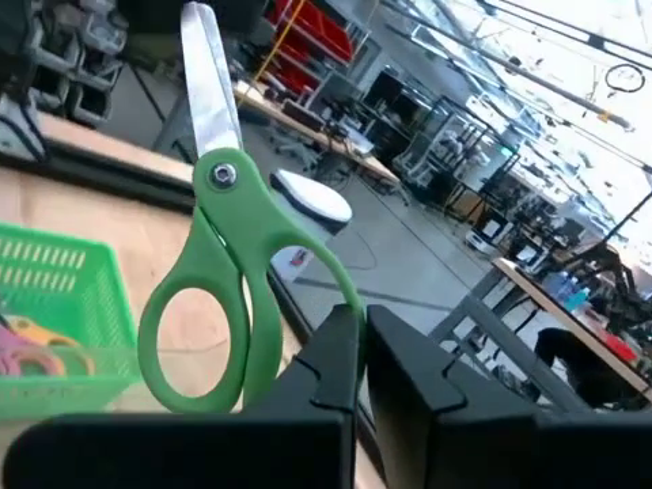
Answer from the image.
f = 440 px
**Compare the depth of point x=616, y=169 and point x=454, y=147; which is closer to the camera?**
point x=616, y=169

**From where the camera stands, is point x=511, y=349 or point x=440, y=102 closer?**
point x=511, y=349

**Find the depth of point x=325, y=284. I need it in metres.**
2.86

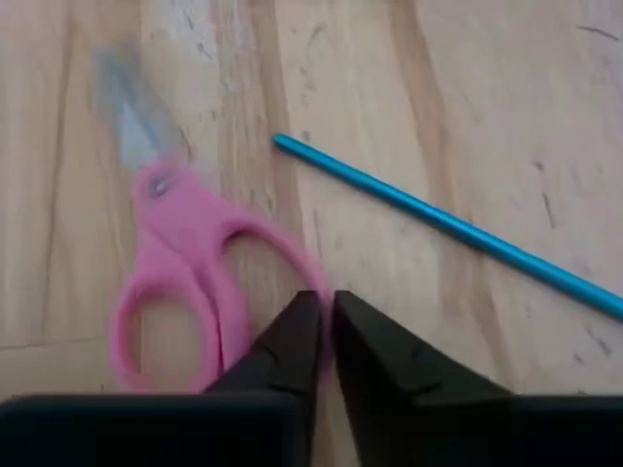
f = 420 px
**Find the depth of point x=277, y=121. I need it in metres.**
0.11

